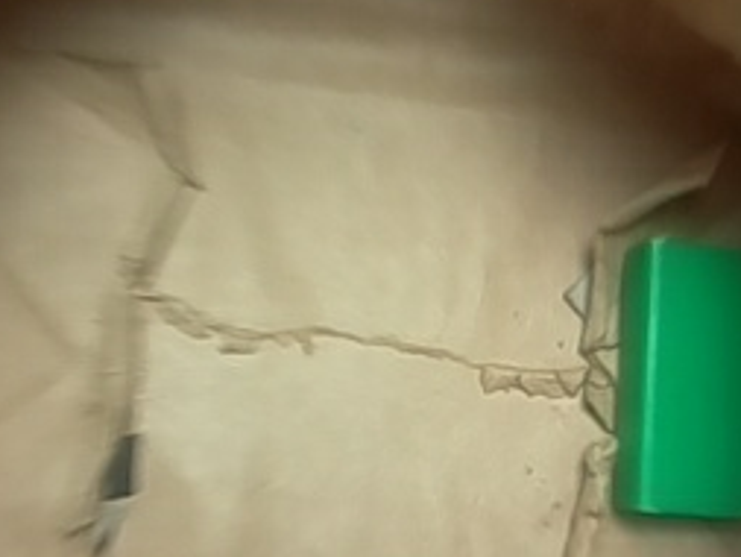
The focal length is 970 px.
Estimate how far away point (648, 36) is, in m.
0.238
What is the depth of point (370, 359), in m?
0.227
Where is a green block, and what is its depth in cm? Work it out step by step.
Pixel: (689, 414)
Opposite edges: (686, 514), (694, 244)
Size in pixels = sqrt((694 - 686)^2 + (514 - 244)^2) = 270 px
Physical size ≈ 6.1 cm
Distance from the camera = focal length * physical size / size in pixels = 970 * 6.1 / 270 = 21.9 cm
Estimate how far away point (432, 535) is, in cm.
22.1
